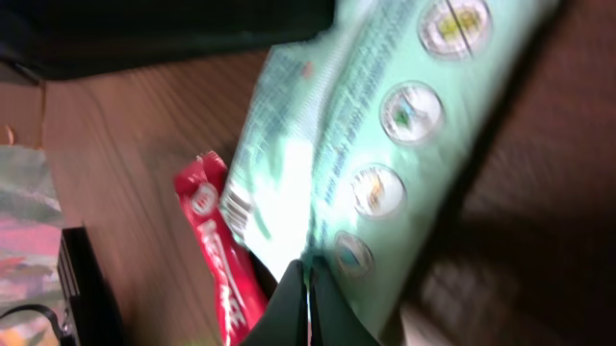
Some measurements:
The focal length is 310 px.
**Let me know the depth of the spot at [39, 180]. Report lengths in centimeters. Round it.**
65 centimeters

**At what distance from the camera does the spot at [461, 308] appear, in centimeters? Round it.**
8 centimeters

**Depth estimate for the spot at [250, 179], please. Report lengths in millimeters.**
119 millimeters

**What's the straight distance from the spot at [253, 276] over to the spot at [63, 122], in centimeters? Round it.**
48 centimeters

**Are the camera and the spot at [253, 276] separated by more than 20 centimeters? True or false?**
false

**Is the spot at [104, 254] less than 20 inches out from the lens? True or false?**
true

